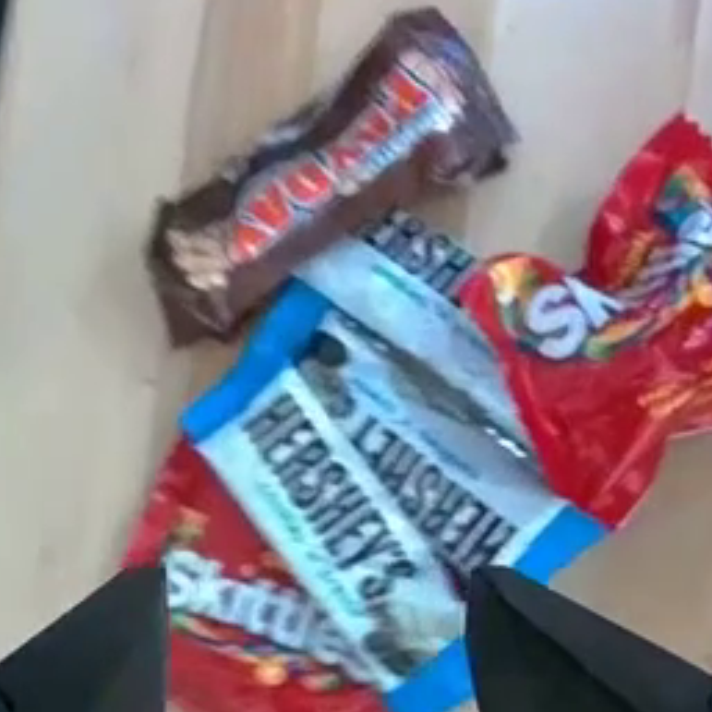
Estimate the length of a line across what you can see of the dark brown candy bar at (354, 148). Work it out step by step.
Actual size ≈ 8.9 cm
Edges: (152, 273), (480, 72)
Apparent size = √((480 - 152)² + (273 - 72)²) = 385 px
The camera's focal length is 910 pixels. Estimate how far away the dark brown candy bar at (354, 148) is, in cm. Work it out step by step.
Distance from the camera = focal length · actual size / apparent size = 910 · 8.9 / 385 = 21.0 cm
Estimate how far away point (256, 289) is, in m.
0.211
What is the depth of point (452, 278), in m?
0.205
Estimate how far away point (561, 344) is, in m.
0.182
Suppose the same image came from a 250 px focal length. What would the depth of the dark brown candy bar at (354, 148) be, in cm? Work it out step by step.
Distance from the camera = focal length · actual size / apparent size = 250 · 8.9 / 385 = 5.8 cm
